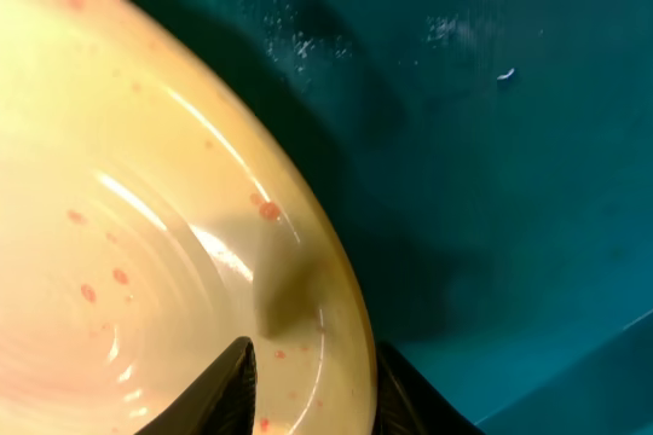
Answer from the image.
[INFO] the plate seen at (132, 242) offset from fingertips along pointing direction: 1.0 cm
[INFO] planar end effector move to the plate seen at (132, 242): Left 4.2 cm, then up 2.7 cm
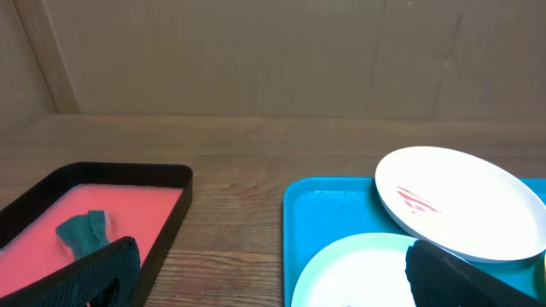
[INFO] the white plate seen at (461, 205) offset from fingertips along pointing direction: 21.3 cm
[INFO] planar end effector move to the round pale blue plastic plate seen at (353, 274): Right 7.8 cm, then down 15.0 cm
